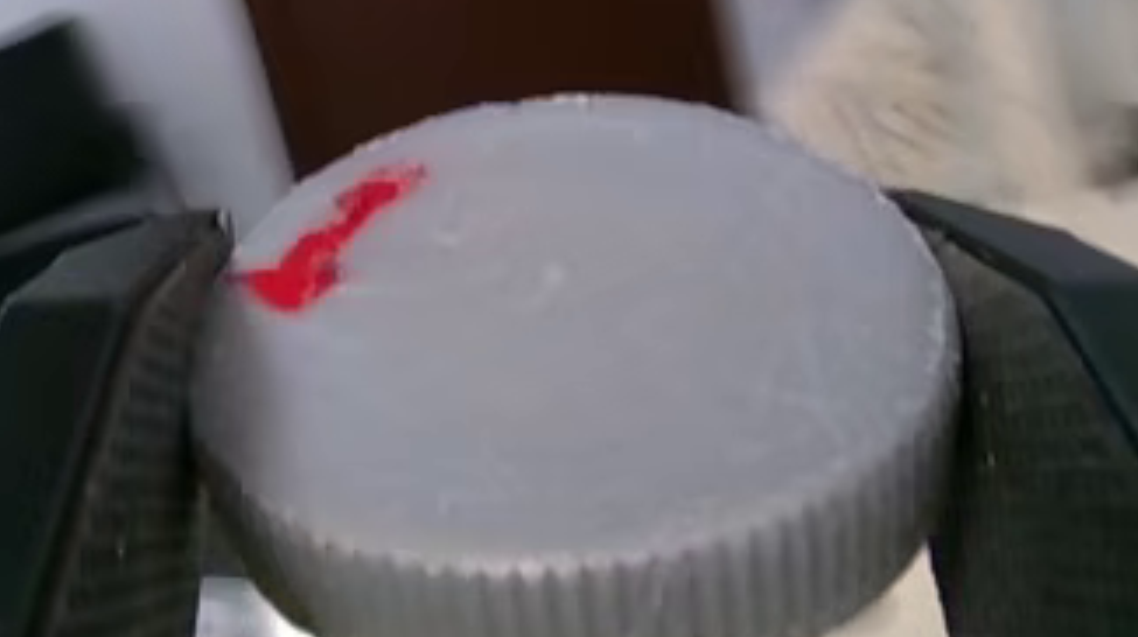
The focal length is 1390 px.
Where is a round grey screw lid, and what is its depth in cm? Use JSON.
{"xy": [572, 386], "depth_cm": 8.5}
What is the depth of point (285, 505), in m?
0.081
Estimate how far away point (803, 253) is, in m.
0.093
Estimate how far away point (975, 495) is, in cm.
8.5
